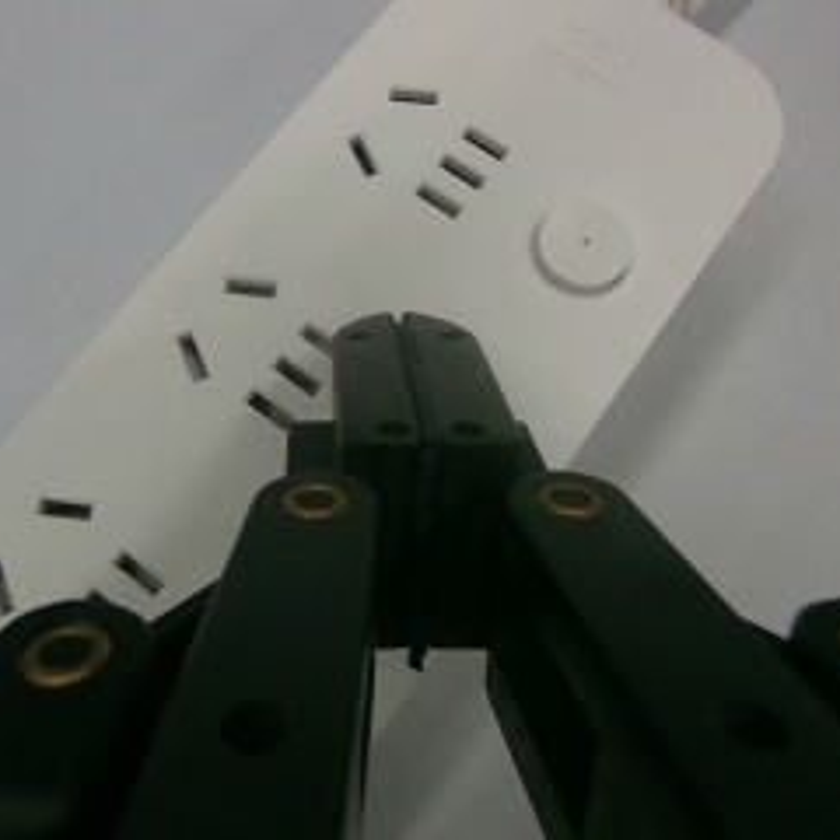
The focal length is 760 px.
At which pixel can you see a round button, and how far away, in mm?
[582, 246], 114 mm
